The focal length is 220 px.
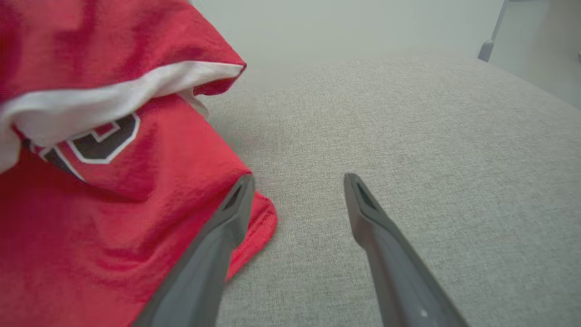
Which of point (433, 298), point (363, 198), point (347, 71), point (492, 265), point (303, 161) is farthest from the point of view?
point (347, 71)

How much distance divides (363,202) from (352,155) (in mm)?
131

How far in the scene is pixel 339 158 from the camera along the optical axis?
0.690ft

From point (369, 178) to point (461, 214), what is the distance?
0.069 m

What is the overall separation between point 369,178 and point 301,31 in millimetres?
654

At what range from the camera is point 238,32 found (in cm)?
67.6

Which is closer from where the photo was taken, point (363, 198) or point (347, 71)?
point (363, 198)

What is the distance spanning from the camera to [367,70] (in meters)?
0.346

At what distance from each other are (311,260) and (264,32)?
712 mm

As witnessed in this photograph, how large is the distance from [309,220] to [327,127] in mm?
114

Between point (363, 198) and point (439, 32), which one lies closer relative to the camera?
point (363, 198)

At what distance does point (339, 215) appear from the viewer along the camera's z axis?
0.171 meters

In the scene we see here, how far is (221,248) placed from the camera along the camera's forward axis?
74mm

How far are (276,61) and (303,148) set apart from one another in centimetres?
60.0

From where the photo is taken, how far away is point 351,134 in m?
0.231

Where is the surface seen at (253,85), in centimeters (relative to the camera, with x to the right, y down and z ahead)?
(-5.8, -12.1, 35.2)

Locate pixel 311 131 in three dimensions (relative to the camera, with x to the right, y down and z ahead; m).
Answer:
(0.023, -0.033, 0.243)

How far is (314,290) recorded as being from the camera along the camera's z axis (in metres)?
0.142

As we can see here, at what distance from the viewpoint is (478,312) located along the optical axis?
0.124 meters

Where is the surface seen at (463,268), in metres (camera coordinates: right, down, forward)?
(0.110, 0.068, 0.138)

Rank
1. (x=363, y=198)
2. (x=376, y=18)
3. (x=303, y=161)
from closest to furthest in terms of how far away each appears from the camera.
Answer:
(x=363, y=198), (x=303, y=161), (x=376, y=18)

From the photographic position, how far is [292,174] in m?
0.203
